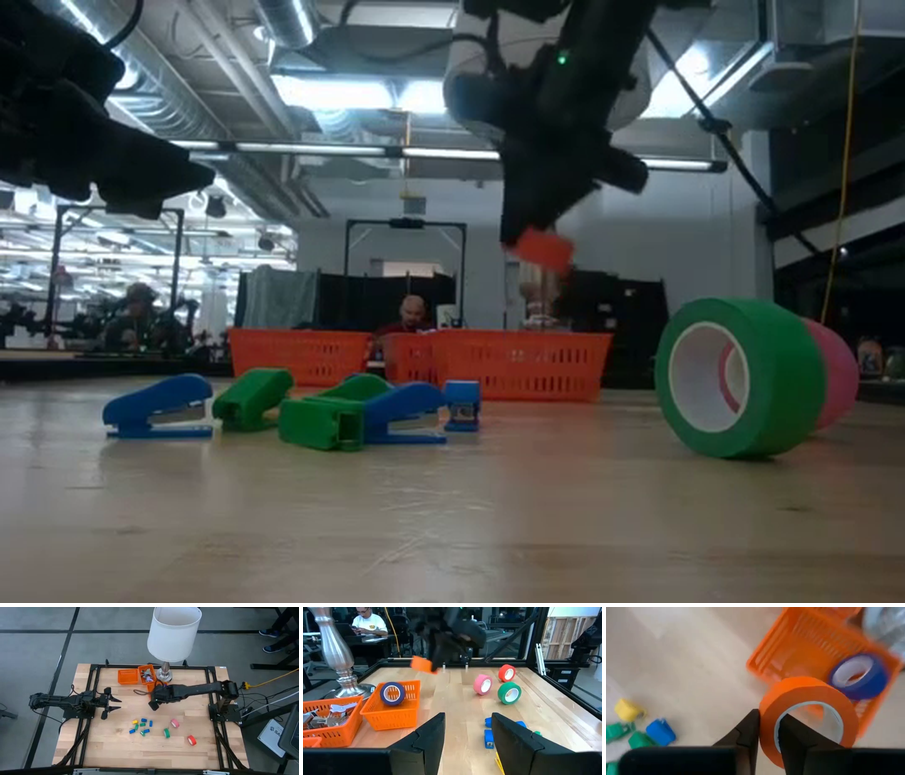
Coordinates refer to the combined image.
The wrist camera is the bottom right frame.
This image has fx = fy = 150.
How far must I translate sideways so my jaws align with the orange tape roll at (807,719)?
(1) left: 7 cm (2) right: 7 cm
2
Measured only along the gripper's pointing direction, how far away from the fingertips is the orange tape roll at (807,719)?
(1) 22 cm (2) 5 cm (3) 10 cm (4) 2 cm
3
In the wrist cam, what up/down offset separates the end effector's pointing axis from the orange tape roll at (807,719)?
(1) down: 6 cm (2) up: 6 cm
1
